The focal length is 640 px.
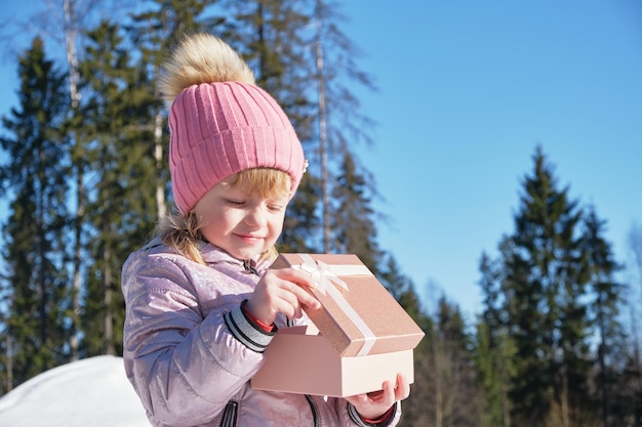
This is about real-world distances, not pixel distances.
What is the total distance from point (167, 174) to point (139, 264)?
49.6 ft

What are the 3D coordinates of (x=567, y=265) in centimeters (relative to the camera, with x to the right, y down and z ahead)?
(1090, 231, 2845)

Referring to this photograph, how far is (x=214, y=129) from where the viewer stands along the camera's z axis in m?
1.94

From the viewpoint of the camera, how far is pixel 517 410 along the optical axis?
2898 cm

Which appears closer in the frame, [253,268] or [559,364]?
[253,268]

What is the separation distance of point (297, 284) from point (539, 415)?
29.3m

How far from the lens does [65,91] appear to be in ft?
66.5

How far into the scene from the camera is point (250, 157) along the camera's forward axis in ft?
6.20

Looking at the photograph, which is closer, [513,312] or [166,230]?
[166,230]

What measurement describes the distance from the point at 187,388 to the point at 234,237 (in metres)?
0.50

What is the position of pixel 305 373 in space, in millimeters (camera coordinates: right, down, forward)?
(-39, 392, 1577)

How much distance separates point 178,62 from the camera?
2.22m

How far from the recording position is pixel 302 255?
167cm

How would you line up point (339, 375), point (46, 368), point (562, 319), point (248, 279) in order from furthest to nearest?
1. point (562, 319)
2. point (46, 368)
3. point (248, 279)
4. point (339, 375)

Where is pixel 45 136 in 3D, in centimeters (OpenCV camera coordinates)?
(-859, -240, 2008)

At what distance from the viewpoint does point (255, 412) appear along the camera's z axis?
5.67 ft

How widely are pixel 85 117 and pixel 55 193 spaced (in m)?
3.51

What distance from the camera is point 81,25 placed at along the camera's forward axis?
18.2m

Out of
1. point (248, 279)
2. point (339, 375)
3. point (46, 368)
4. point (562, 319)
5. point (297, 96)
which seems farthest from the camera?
point (562, 319)

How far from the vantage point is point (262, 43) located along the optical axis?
16.4 meters

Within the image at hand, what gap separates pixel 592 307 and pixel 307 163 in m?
28.8

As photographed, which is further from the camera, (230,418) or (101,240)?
(101,240)

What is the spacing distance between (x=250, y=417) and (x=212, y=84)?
1047 millimetres
